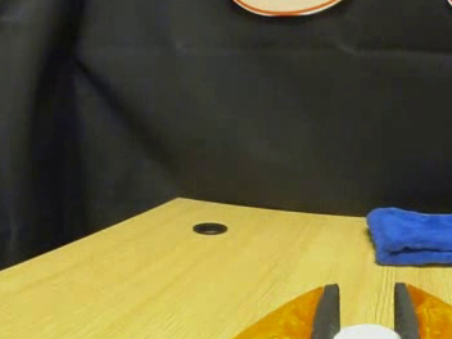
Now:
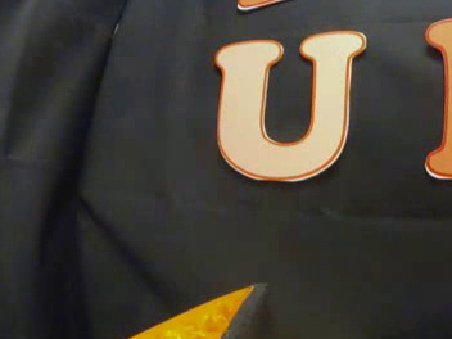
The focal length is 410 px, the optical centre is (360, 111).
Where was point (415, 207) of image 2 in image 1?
[434, 41]
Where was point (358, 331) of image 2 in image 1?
[373, 183]
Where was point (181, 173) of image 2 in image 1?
[185, 24]
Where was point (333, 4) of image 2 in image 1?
out of view
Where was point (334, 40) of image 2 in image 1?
out of view
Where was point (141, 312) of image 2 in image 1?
[143, 184]
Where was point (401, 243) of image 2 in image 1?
[420, 83]
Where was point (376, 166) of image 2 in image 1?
out of view
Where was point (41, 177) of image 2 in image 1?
[37, 38]
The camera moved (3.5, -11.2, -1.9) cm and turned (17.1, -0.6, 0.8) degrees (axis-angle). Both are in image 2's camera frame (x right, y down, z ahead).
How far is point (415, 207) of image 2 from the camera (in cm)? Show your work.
Same point in image 1: (434, 41)
Lens distortion: too large to triangulate
Depth ≈ 67.5 cm
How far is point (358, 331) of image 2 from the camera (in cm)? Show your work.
Same point in image 1: (373, 183)
Lens distortion: too large to triangulate
Depth ≈ 64.1 cm
